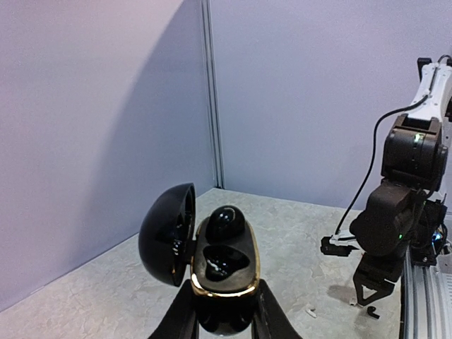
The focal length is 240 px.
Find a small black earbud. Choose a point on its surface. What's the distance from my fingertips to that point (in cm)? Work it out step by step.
Where the fingertips would meet: at (224, 290), depth ≈ 9.3 cm
Small black earbud: at (227, 220), depth ≈ 9.5 cm
Ahead = object depth − fingertip depth = 9.5 − 9.3 = 0.2 cm
Right of the fingertips ≈ 0.1 cm
Down from the fingertips ≈ -3.1 cm
Distance = √(ahead² + right² + down²) = √(0.2² + 0.1² + (-3.1)²) = 3.1 cm
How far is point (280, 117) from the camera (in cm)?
82.8
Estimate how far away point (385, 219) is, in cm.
20.6
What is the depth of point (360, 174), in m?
0.71
